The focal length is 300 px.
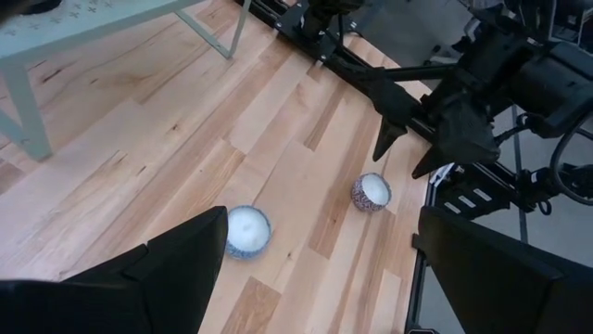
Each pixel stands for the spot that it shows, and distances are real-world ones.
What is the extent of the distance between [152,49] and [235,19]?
7.85 inches

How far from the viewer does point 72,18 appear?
0.261 m

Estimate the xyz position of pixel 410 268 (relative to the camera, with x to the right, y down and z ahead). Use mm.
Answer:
(179, 158, 480)

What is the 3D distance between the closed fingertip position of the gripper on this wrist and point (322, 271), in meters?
0.329

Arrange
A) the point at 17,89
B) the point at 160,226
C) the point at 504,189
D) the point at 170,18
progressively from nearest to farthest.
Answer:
the point at 17,89 → the point at 160,226 → the point at 170,18 → the point at 504,189

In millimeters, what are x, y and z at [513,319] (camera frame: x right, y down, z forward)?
(48, 34, 67)

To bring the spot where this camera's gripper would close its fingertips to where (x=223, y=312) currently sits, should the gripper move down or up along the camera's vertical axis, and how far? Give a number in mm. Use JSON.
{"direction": "down", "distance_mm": 139}

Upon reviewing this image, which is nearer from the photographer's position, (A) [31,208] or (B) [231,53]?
(A) [31,208]

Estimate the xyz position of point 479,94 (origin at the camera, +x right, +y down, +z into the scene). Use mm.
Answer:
(199, -83, 327)

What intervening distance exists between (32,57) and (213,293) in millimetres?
276

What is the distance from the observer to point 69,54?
40.9cm

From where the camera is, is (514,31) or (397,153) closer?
(514,31)

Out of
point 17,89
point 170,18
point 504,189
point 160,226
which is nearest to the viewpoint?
point 17,89

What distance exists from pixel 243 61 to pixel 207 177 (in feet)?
0.817

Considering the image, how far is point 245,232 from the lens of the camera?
36.2 cm

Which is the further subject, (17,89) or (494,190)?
(494,190)

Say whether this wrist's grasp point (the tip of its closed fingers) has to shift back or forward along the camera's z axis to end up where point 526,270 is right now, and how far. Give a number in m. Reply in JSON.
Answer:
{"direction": "back", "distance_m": 0.047}

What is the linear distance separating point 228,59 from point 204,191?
0.262 meters

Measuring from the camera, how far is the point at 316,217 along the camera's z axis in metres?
0.454

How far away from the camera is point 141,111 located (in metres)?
0.417

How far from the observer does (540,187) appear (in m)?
0.648

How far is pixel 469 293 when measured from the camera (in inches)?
3.19

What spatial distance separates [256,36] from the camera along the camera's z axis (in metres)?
0.599

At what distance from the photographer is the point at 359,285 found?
0.428m

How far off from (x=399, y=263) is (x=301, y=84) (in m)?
0.367

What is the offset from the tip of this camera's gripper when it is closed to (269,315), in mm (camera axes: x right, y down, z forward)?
(-45, 153, 243)

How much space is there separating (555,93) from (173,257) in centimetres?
35.8
